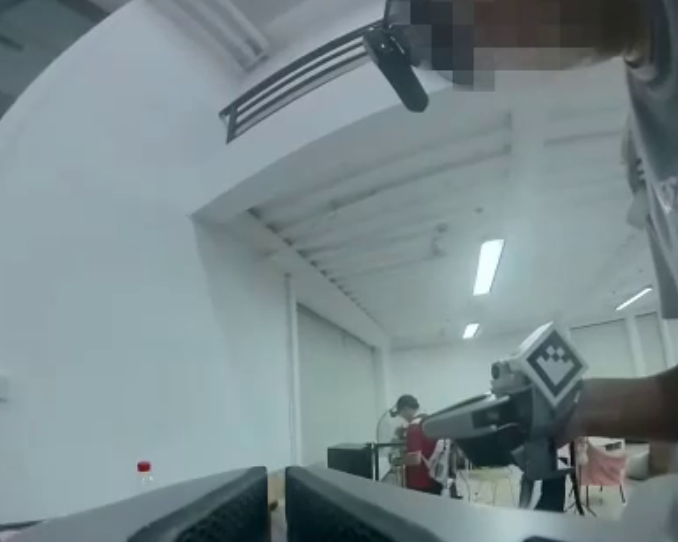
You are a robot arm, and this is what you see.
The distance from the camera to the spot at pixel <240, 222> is 1.9 m.
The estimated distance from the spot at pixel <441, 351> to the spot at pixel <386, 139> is 4.9 m.
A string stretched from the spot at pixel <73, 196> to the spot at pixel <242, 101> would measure 1.8 m.
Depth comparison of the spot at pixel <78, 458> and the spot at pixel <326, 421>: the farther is the spot at pixel <326, 421>.
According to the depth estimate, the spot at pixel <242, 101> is 2.2 m from the camera.
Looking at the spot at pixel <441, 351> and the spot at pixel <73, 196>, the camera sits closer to the spot at pixel <73, 196>.
